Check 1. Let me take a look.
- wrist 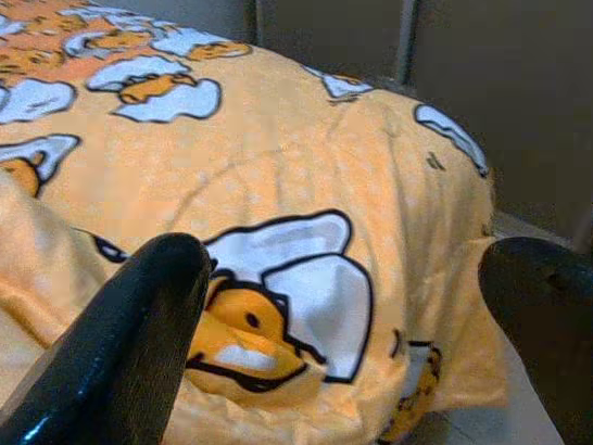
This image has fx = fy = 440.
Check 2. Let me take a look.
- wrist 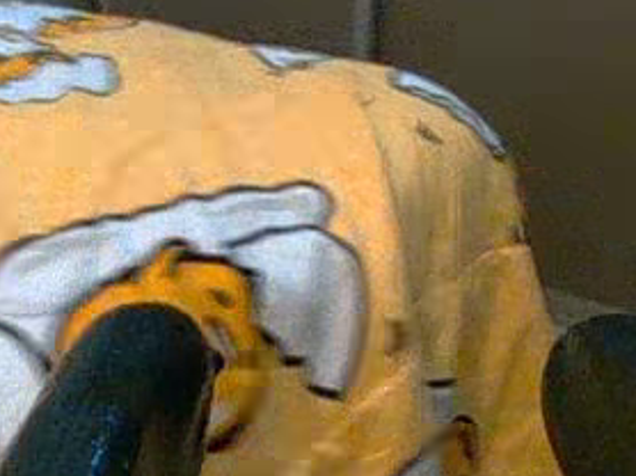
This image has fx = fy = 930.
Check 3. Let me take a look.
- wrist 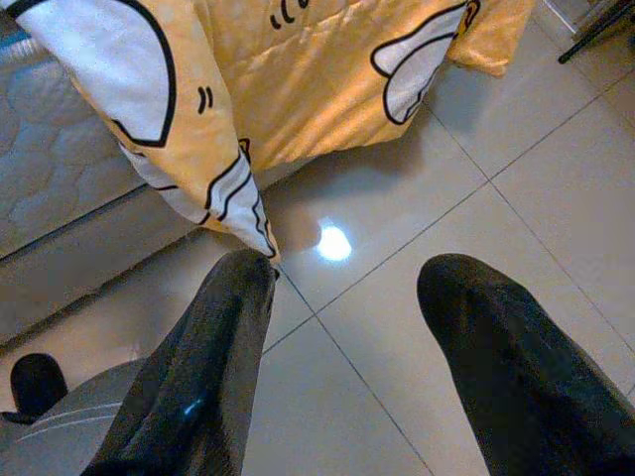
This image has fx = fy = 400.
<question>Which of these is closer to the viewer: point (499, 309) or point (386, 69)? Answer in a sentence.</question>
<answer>Looking at point (499, 309) and point (386, 69), what sits nearer the lens is point (499, 309).</answer>
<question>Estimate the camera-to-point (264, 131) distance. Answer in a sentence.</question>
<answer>The camera is separated from point (264, 131) by 0.510 metres.</answer>
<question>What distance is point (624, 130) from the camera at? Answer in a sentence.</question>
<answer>Relative to the camera, point (624, 130) sits at a depth of 1.076 metres.</answer>
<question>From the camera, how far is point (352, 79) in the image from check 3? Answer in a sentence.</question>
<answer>The depth of point (352, 79) in the image from check 3 is 0.500 metres.</answer>
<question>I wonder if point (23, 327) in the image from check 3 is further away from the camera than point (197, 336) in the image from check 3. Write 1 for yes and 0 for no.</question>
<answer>1</answer>
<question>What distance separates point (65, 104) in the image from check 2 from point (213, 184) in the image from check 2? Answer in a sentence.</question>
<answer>The direct distance between point (65, 104) in the image from check 2 and point (213, 184) in the image from check 2 works out to 0.175 metres.</answer>
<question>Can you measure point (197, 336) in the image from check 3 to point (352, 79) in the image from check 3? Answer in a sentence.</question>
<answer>The Euclidean distance from point (197, 336) in the image from check 3 to point (352, 79) in the image from check 3 measures 0.487 metres.</answer>
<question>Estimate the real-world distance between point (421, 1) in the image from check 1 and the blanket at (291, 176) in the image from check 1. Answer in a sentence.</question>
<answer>The direct distance between point (421, 1) in the image from check 1 and the blanket at (291, 176) in the image from check 1 works out to 0.999 metres.</answer>
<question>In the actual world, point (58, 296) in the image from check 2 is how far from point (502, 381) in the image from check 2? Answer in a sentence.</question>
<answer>The vector from point (58, 296) in the image from check 2 to point (502, 381) in the image from check 2 has a length of 0.430 metres.</answer>
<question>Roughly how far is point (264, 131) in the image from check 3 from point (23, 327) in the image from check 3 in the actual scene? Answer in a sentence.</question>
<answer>Taking depth into account, point (264, 131) in the image from check 3 and point (23, 327) in the image from check 3 are 0.467 metres apart.</answer>
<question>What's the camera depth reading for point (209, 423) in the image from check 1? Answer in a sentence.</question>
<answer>The camera sees point (209, 423) in the image from check 1 at a depth of 0.244 metres.</answer>
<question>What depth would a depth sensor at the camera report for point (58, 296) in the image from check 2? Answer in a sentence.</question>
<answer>Seen from the camera, point (58, 296) in the image from check 2 lies at a depth of 0.482 metres.</answer>
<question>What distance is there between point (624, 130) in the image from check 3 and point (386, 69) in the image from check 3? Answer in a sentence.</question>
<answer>The direct distance between point (624, 130) in the image from check 3 and point (386, 69) in the image from check 3 works out to 0.945 metres.</answer>
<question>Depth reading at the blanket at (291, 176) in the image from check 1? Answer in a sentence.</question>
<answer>In camera coordinates, the blanket at (291, 176) in the image from check 1 has a depth of 0.394 metres.</answer>
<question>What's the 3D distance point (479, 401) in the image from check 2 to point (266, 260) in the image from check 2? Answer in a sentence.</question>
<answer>The segment joining point (479, 401) in the image from check 2 and point (266, 260) in the image from check 2 has a length of 0.305 metres.</answer>
